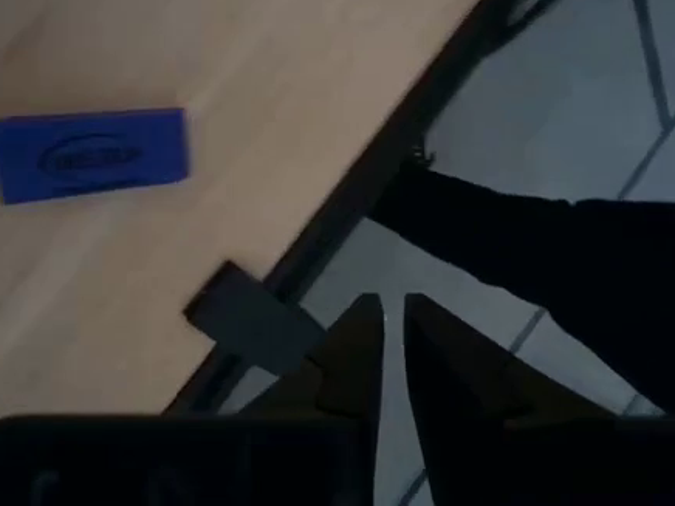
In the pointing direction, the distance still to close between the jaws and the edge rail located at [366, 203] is 0.10 m.
